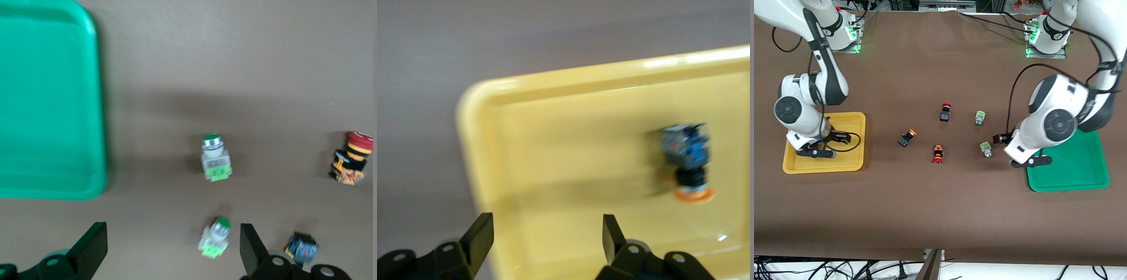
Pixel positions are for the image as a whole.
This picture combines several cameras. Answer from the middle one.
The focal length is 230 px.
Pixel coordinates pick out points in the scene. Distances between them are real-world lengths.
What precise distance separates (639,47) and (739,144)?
16.0 centimetres

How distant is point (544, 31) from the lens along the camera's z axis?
0.716 feet

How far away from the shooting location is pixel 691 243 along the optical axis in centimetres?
27.7

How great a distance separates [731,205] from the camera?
0.269 meters

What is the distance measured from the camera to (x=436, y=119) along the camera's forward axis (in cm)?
23.0

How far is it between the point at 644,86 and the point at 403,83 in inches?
9.59

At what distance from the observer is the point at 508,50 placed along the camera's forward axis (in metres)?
0.220

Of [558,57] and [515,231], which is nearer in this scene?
[558,57]

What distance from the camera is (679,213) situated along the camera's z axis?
26.7 cm

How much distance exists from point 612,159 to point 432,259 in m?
0.185

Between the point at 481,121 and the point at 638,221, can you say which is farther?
the point at 638,221

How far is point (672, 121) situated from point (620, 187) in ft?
0.301

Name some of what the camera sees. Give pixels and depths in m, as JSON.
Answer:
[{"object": "yellow tray", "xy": [552, 145], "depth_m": 0.240}]

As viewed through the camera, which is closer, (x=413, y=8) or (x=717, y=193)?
(x=413, y=8)

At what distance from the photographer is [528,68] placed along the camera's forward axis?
0.224m

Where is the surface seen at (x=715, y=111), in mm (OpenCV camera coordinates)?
(164, -32, 243)

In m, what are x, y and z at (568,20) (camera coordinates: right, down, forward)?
(0.003, -0.116, 0.217)

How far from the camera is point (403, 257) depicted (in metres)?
0.103
